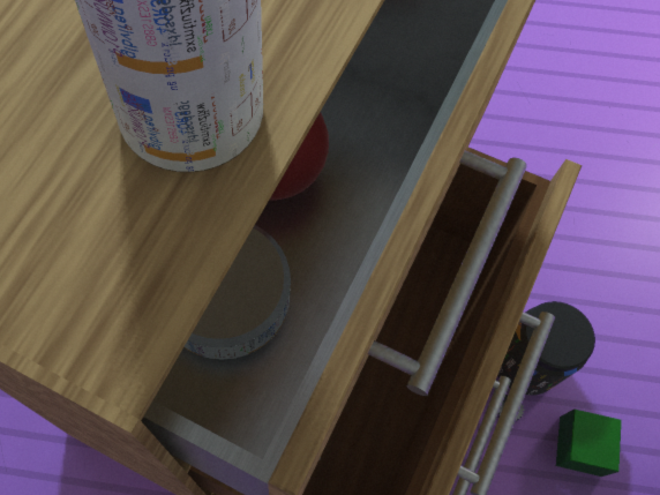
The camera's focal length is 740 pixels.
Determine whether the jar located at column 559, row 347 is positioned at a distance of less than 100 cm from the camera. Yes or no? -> Yes
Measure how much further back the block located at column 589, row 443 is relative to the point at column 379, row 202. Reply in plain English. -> I'd say 24.9 cm.
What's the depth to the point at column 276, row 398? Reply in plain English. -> Roughly 45.1 cm.
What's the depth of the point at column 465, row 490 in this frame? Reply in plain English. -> About 68.4 cm from the camera.
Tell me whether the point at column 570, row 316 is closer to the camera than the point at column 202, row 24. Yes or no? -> No
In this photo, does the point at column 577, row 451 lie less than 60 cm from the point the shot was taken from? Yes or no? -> No
